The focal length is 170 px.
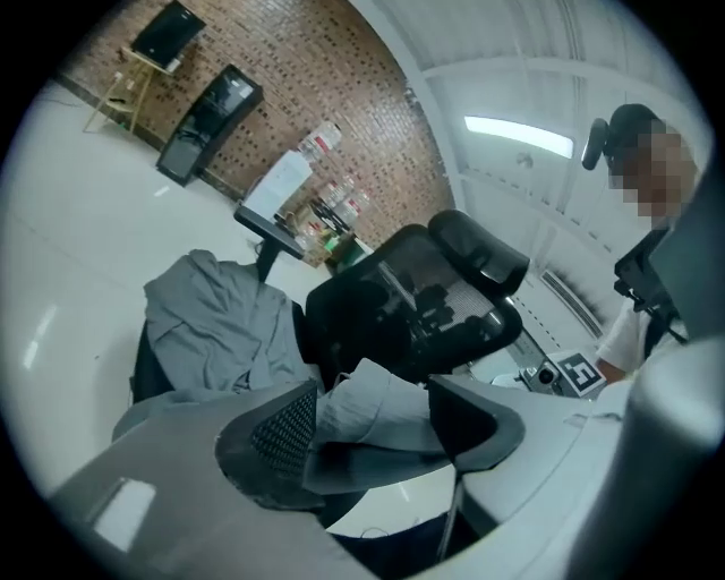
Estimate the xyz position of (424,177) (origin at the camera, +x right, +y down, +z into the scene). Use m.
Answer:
(0.860, -1.738, 2.219)

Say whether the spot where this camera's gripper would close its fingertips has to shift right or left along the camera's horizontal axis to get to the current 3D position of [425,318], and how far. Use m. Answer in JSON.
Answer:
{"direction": "right", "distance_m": 0.153}

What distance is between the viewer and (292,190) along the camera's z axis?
1465 mm

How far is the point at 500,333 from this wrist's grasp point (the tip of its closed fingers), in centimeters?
41.1

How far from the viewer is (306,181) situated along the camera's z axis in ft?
5.678

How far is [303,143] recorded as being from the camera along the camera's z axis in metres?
1.275

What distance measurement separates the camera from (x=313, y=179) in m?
1.744

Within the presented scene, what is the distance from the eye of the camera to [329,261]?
2579 mm

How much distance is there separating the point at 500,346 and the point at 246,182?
2376 millimetres

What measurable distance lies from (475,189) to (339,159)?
93.06 inches

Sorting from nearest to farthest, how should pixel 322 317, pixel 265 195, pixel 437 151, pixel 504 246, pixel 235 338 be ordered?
pixel 235 338
pixel 504 246
pixel 322 317
pixel 265 195
pixel 437 151

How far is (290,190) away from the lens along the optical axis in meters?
1.456

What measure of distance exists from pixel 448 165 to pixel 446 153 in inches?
8.04

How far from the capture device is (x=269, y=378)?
336 millimetres

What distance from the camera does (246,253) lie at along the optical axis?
1.250m

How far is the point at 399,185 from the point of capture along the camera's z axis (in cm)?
219.3

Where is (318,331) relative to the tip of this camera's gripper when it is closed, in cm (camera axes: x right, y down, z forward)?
(-17.7, 8.4, 47.2)

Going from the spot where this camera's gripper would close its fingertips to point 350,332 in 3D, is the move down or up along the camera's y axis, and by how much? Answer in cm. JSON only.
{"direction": "down", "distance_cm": 7.1}

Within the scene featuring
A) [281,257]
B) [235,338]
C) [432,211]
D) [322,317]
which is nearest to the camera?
[235,338]

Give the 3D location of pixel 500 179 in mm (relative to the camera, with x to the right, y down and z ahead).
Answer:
(1960, -1669, 1863)

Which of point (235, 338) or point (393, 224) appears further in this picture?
point (393, 224)

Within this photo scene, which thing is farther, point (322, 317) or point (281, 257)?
point (281, 257)

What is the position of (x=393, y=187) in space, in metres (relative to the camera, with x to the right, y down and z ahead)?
(0.378, -1.496, 2.193)

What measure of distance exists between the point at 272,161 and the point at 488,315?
87.25 inches

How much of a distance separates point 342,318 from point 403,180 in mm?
2413

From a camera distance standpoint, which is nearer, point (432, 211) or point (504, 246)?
point (504, 246)

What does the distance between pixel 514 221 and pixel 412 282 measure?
3.002 m
